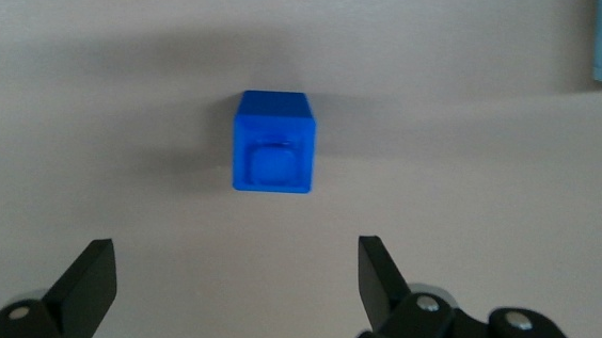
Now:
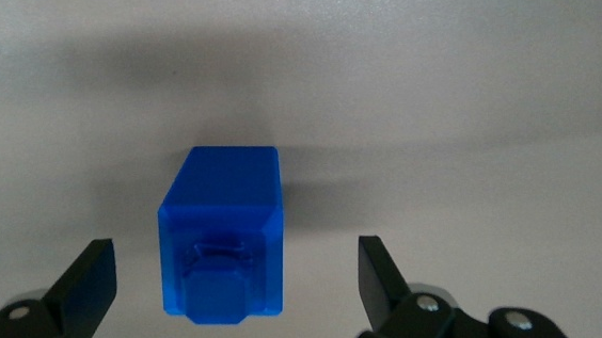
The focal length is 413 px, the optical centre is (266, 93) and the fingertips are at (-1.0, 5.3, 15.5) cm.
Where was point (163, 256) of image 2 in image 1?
[236, 147]
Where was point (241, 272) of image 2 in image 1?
[291, 152]
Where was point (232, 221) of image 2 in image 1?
[282, 126]
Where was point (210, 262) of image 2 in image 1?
[269, 149]
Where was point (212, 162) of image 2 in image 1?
[263, 96]
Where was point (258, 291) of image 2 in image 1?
[297, 174]
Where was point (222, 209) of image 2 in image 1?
[276, 119]
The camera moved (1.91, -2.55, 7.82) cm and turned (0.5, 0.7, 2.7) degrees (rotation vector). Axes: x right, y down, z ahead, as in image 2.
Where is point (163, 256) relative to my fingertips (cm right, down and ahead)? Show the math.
In image 1: (236, 147)
Lens distortion: small
Corrected for the turn = (236, 147) rotated by (-0.5, -0.7, -2.7) degrees = (234, 152)
Disparity in y = 152 - 256 = -104 px
Pixels from centre = 152 - 93 = 59 px
Depth = (focal length * move down - pixels from centre * move ahead) / disparity = (413 * (-2.55) - 59 * 7.82) / (-104) = (-1053.15 - 461.38) / (-104) = -1514.53 / (-104) = 14.6 cm
Right of the camera = (x - centre x) * depth / focal length = (163 - 266) * 14.6 / 413 = -3.6 cm
Down from the camera = (y - centre y) * depth / focal length = (256 - 93) * 14.6 / 413 = 5.8 cm
From the fingertips = (right, down, depth) - fingertips = (-3.6, 5.8, 14.6) - (-1.0, 5.3, 15.5) = (-2.6, 0.5, -0.9) cm
Between the fingers? maybe
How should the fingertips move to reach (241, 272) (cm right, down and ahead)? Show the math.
In image 1: (291, 152)
Lens distortion: small
Corrected for the turn = (291, 152) rotated by (-0.5, -0.7, -2.7) degrees = (289, 155)
Disparity in y = 155 - 272 = -117 px
Pixels from centre = 155 - 93 = 62 px
Depth = (focal length * move down - pixels from centre * move ahead) / disparity = (413 * (-2.55) - 62 * 7.82) / (-117) = (-1053.15 - 484.84) / (-117) = -1537.99 / (-117) = 13.1 cm
Right of the camera = (x - centre x) * depth / focal length = (241 - 266) * 13.1 / 413 = -0.8 cm
Down from the camera = (y - centre y) * depth / focal length = (272 - 93) * 13.1 / 413 = 5.7 cm
From the fingertips = (right, down, depth) - fingertips = (-0.8, 5.7, 13.1) - (-1.0, 5.3, 15.5) = (0.2, 0.4, -2.4) cm
Between the fingers? yes
